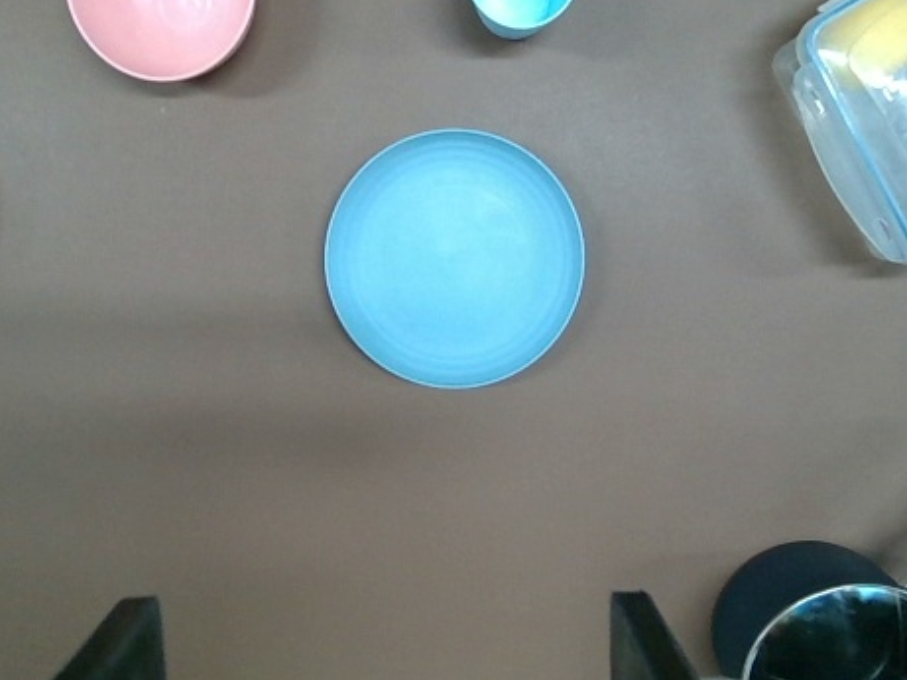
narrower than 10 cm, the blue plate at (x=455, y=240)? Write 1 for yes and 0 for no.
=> 0
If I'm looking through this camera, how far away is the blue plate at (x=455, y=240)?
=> 59.6 cm
